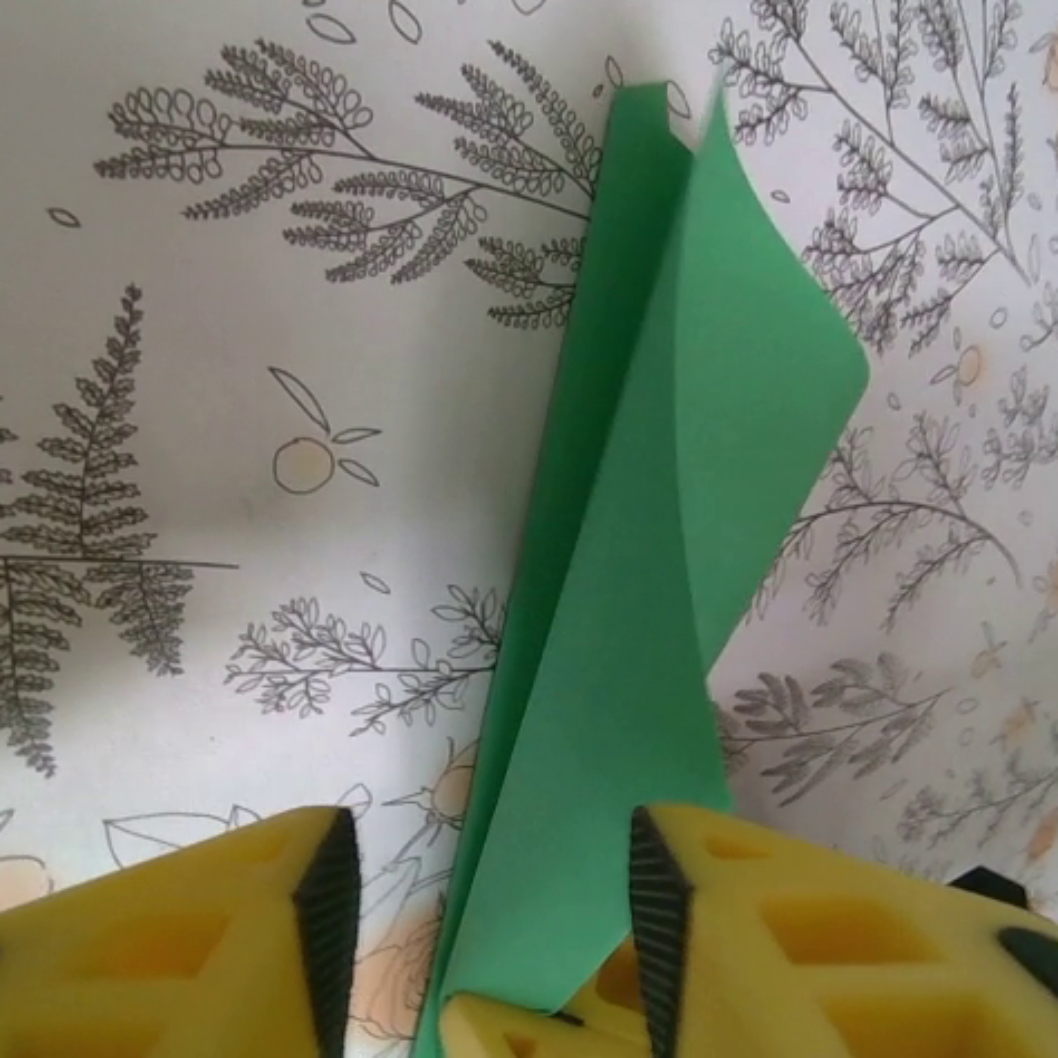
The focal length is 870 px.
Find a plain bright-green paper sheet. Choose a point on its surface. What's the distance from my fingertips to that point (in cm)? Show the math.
Where the fingertips would meet: pixel (495, 841), depth ≈ 9.4 cm
Plain bright-green paper sheet: pixel (710, 378), depth ≈ 14.7 cm
Forward = object depth - fingertip depth = 14.7 - 9.4 = 5.3 cm
Right of the fingertips ≈ 3.8 cm
Down from the fingertips ≈ -5.9 cm
Straight-line distance = √(forward² + right² + down²) = √(5.3² + 3.8² + (-5.9)²) = 8.8 cm
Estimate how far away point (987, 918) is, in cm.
6.4
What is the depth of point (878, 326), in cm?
17.6
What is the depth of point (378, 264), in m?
0.12
